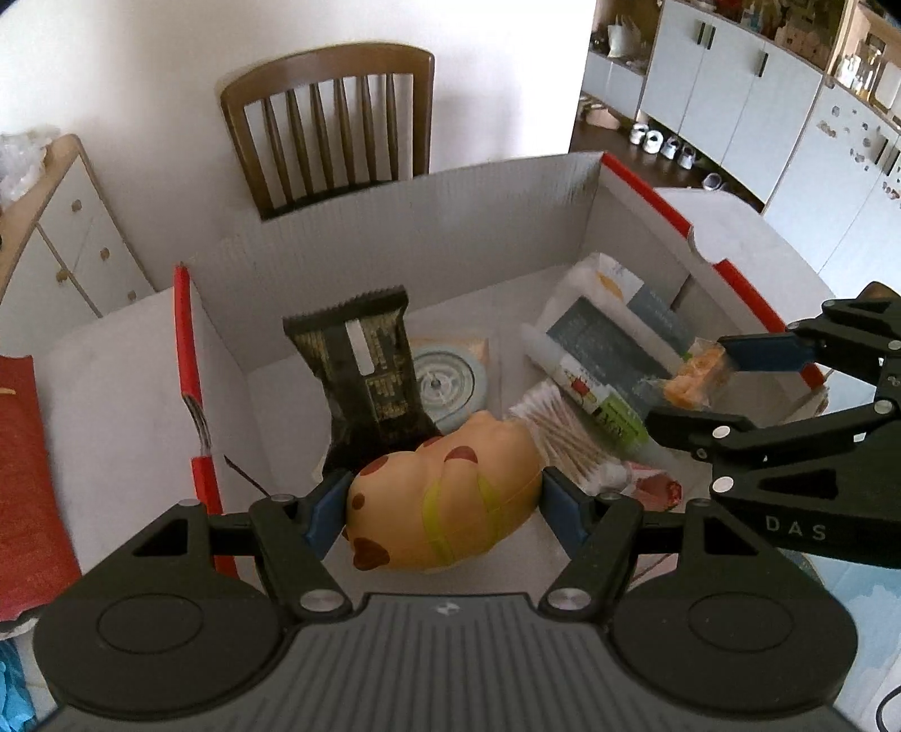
How long do you think the yellow plush toy is? Tell me briefly. Answer: It's about 69 mm long.
Estimate the yellow plush toy's real width, not how big it looks in the image. Tell me briefly. Answer: I'd say 40 mm.
